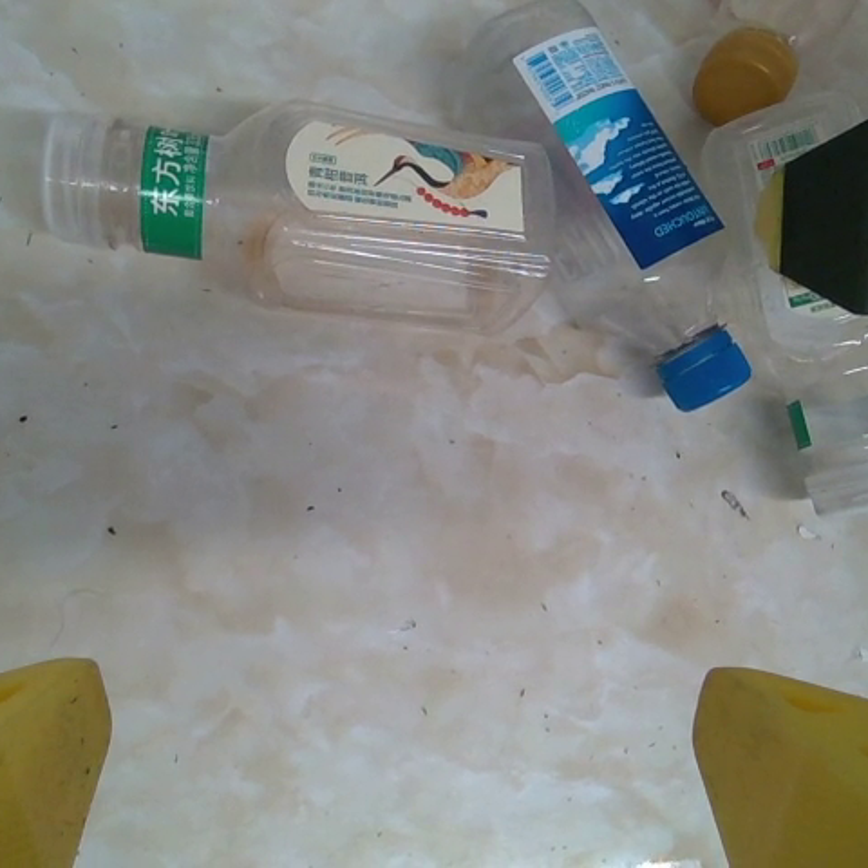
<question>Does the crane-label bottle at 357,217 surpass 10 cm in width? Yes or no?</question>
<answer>No.</answer>
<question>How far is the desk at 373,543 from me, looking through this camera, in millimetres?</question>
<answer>About 252 mm.</answer>
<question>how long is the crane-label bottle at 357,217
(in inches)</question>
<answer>About 6.3 in.</answer>
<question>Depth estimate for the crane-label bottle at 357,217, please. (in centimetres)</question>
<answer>About 21.7 cm.</answer>
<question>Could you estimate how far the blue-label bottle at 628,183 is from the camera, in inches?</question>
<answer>About 9.8 in.</answer>
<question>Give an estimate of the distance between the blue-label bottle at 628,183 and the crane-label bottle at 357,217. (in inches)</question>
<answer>About 4.0 in.</answer>
